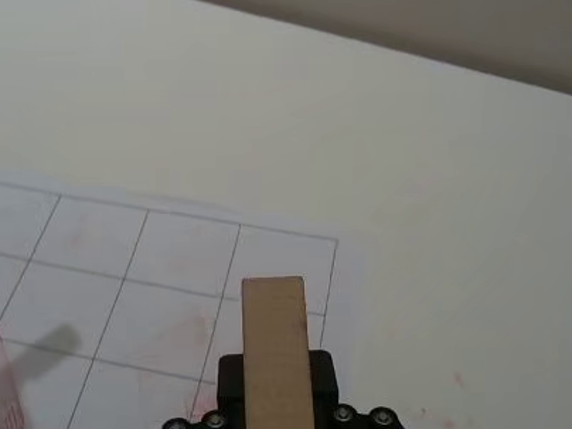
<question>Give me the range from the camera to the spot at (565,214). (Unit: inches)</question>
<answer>9</answer>
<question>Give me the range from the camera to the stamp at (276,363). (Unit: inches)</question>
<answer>6</answer>
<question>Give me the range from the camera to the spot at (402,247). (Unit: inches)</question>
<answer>9</answer>
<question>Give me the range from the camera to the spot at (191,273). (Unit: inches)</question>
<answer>8</answer>
